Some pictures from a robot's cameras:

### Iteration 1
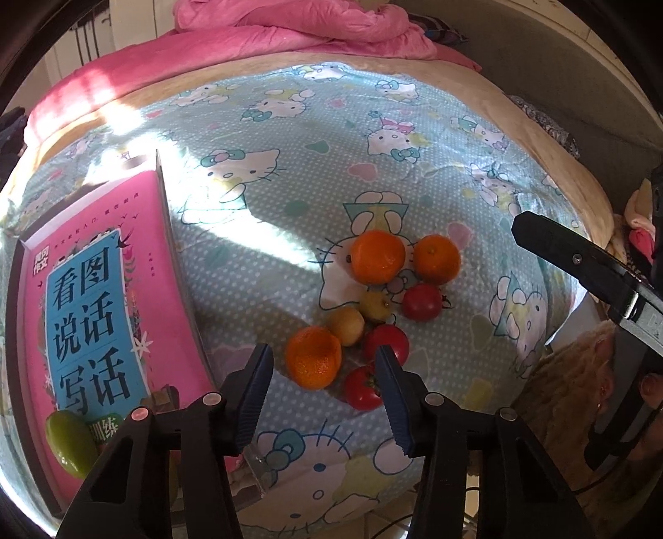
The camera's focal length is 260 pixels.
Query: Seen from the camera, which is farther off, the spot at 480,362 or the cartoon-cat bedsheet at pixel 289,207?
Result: The cartoon-cat bedsheet at pixel 289,207.
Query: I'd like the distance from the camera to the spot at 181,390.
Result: 13.4 centimetres.
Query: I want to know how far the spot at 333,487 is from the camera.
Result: 12.7 centimetres.
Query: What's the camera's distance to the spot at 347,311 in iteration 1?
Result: 16.5 centimetres.
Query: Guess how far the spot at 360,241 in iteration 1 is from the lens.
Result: 18.1 centimetres.

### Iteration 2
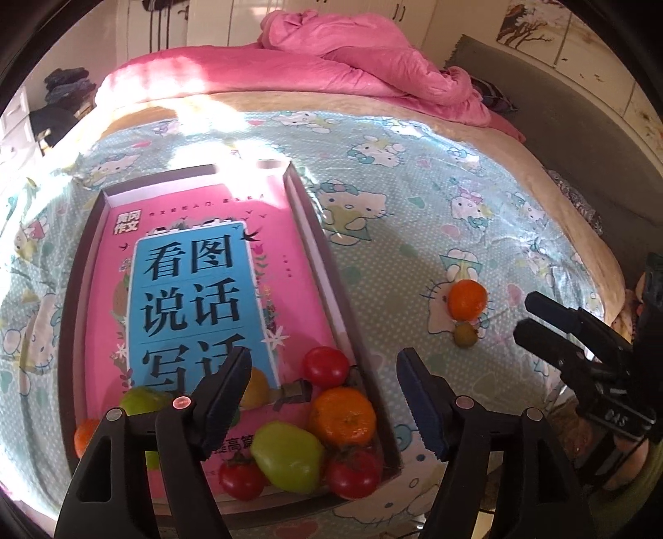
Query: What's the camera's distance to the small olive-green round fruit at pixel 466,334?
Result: 20.3 centimetres.
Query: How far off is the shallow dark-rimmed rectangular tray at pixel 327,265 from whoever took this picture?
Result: 19.5 centimetres.
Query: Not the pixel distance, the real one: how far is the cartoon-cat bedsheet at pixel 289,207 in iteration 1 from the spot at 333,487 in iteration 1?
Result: 21.7 centimetres.

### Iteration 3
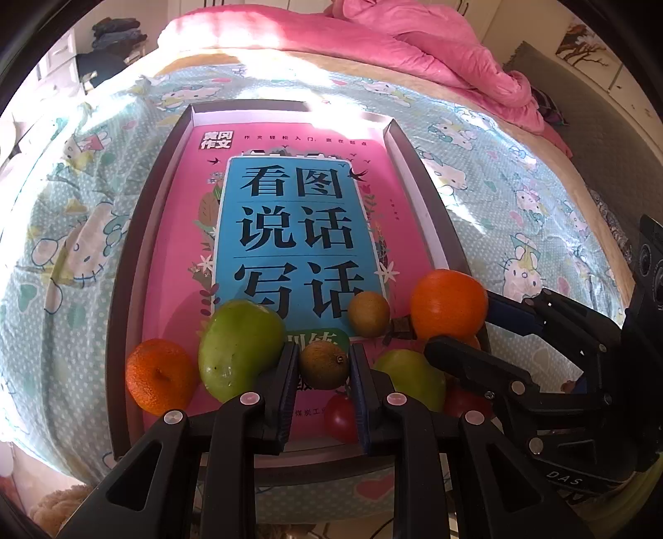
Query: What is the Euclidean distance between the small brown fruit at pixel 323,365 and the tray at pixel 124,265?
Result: 12.4 centimetres.
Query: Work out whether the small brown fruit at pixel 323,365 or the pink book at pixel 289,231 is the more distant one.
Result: The pink book.
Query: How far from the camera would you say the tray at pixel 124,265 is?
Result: 11.3 centimetres.
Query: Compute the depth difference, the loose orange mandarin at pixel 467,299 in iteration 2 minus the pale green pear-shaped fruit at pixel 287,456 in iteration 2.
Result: 10.5 centimetres.
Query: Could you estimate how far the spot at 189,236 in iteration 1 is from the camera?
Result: 18.7 centimetres.
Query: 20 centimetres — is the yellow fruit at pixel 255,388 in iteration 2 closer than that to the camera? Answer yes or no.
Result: Yes.
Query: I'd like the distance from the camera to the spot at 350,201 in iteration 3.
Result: 19.8 centimetres.
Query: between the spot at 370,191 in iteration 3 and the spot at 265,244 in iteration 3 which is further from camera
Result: The spot at 370,191 in iteration 3.
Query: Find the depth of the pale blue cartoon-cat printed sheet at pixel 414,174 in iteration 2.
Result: 36.2 centimetres.
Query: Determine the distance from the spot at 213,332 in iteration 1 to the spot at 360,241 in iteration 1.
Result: 12.1 centimetres.
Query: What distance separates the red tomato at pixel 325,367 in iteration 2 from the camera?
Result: 15.1 centimetres.
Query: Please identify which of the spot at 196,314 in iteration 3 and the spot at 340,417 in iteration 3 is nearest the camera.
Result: The spot at 340,417 in iteration 3.
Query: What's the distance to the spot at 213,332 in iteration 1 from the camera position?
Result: 15.9 centimetres.
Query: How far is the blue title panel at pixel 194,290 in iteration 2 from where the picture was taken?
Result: 18.0 centimetres.
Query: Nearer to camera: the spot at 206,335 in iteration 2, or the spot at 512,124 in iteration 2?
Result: The spot at 206,335 in iteration 2.
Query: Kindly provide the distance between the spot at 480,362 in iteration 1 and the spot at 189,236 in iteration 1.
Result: 25.5 centimetres.
